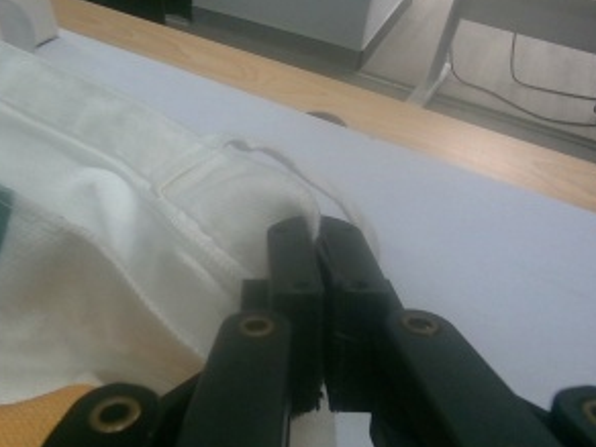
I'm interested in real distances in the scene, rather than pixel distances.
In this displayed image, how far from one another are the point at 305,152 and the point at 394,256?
11.6cm

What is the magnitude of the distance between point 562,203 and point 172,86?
334 mm

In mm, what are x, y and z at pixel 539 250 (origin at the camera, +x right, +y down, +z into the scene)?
(161, 18, 305)

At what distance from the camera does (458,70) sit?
1787mm

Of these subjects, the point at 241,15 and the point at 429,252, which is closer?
the point at 429,252

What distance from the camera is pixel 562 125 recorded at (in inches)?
63.09

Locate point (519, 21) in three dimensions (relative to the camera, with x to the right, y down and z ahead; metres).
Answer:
(0.697, -0.639, 1.450)

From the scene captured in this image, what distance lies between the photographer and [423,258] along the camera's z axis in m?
0.291

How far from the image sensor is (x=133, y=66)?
0.417m

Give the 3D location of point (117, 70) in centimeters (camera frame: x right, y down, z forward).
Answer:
(-17.1, -14.5, 41.0)

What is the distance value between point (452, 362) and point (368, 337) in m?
0.017

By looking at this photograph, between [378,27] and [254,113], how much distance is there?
1585 mm

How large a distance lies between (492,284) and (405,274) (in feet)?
0.177

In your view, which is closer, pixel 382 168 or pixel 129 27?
pixel 382 168

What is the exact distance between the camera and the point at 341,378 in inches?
2.99

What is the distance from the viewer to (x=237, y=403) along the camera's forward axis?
54mm

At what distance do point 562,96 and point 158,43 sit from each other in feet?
5.628

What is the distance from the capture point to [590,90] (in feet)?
5.857

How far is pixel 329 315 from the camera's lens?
79mm

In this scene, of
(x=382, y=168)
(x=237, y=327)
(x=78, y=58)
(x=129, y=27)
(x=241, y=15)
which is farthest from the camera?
(x=241, y=15)

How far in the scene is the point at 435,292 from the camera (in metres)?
0.273

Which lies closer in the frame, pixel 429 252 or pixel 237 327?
pixel 237 327

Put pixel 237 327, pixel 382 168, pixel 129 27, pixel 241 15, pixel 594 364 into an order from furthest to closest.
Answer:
1. pixel 241 15
2. pixel 129 27
3. pixel 382 168
4. pixel 594 364
5. pixel 237 327
